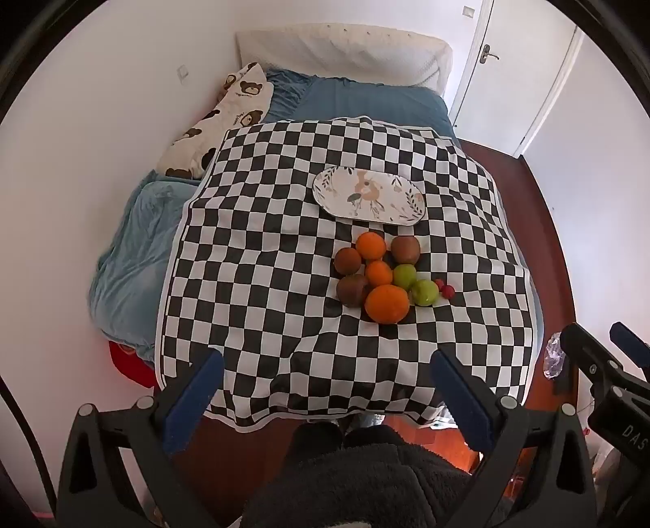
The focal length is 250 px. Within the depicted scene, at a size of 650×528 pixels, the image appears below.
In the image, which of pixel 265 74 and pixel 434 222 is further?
pixel 265 74

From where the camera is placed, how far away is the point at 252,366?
0.41 meters

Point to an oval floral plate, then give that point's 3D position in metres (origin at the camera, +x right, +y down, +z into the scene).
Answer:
(369, 195), at (0.104, -0.194, 0.582)

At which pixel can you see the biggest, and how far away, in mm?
(387, 304), 445 mm

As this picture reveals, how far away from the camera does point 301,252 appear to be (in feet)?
1.67

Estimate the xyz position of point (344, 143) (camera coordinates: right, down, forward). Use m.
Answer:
(0.046, -0.342, 0.585)

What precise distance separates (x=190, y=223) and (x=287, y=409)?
458 mm

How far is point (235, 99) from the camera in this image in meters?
1.14

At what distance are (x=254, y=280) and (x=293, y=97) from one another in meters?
1.38

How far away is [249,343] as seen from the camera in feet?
1.42

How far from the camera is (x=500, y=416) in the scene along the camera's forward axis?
0.06 metres

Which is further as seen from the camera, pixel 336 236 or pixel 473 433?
pixel 336 236

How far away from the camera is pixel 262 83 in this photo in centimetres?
122.9

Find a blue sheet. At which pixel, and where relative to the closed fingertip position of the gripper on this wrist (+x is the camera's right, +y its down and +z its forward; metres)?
(358, 102), offset (0.193, -1.087, 1.110)

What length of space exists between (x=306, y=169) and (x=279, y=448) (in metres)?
1.12

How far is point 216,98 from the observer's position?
121.2 centimetres

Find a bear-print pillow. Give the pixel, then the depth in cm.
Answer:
(219,122), 108.4 cm

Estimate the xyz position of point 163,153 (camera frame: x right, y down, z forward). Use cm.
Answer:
(-81.0, -60.5, 93.1)

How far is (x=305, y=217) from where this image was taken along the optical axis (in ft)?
1.72

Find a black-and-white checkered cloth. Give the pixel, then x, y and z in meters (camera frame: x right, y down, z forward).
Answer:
(260,260), at (-0.135, -0.030, 0.498)

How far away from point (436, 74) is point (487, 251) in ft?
5.38

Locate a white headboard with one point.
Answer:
[345, 49]
